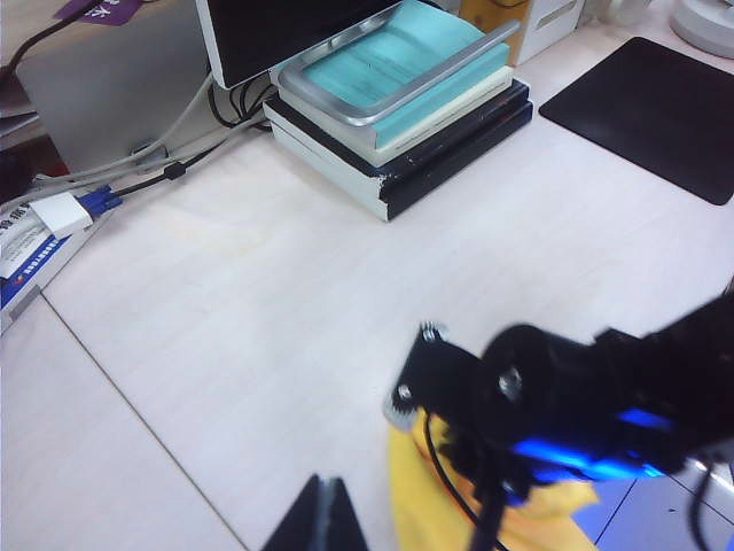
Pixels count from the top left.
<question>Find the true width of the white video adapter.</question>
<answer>1.5 in</answer>
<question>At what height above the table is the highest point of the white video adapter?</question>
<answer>1.5 in</answer>
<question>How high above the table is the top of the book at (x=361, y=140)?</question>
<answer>3.2 in</answer>
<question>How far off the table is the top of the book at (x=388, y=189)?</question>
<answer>2.0 in</answer>
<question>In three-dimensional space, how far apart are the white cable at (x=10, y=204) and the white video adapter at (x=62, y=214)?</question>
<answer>2.3 in</answer>
